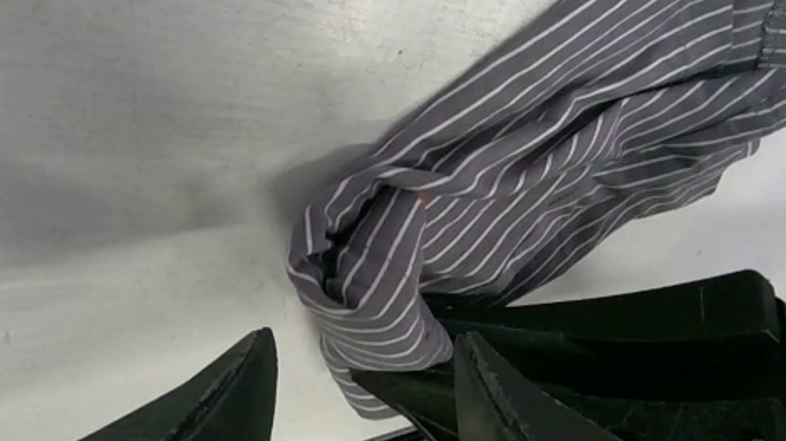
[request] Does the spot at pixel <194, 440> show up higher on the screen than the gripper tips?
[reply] No.
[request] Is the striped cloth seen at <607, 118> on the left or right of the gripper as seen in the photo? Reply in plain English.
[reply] In this image, the striped cloth seen at <607, 118> sits on the gripper's right.
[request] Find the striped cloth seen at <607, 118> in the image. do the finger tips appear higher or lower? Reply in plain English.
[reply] The finger tips are lower in the image.
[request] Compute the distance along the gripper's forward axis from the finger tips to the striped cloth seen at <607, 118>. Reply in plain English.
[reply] Along where the gripper points, the separation between its tips and the striped cloth seen at <607, 118> is 95 mm.
